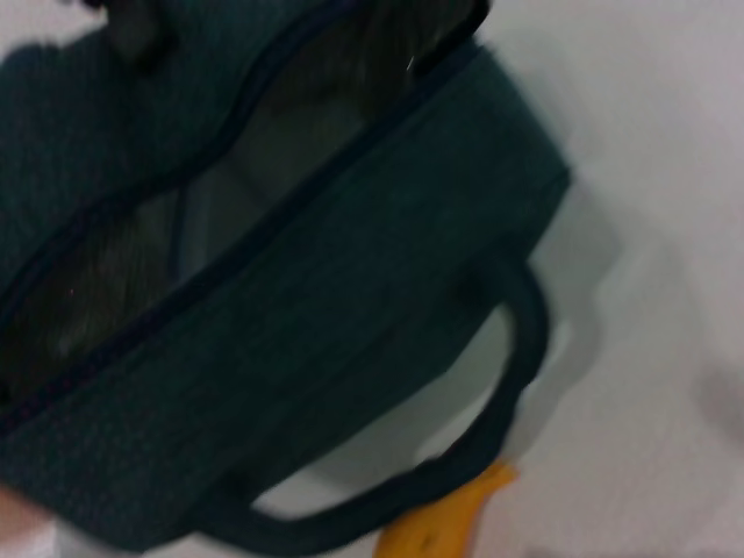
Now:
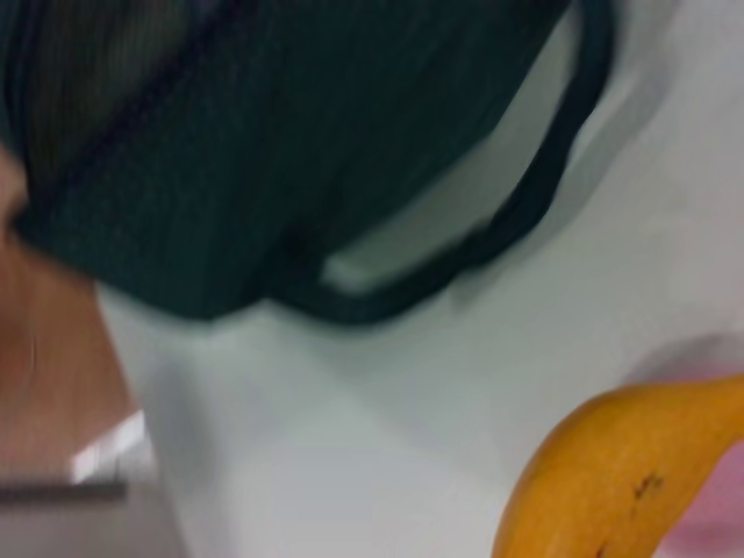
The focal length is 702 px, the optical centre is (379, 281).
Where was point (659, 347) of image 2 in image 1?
out of view
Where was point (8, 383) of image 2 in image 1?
out of view
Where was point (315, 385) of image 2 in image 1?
out of view
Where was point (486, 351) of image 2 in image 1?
out of view
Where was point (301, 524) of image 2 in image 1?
out of view
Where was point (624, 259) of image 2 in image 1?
[571, 506]
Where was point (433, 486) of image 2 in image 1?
out of view
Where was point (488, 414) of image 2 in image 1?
out of view
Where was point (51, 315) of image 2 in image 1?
out of view
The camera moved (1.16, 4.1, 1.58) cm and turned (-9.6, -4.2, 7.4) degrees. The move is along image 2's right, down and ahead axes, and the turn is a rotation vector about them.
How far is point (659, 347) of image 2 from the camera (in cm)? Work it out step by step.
Same point in image 1: out of view, so can't triangulate
Depth by eye ≈ 28.5 cm
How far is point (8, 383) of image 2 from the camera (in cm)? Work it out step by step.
Same point in image 1: out of view, so can't triangulate
Depth by eye ≈ 119.0 cm
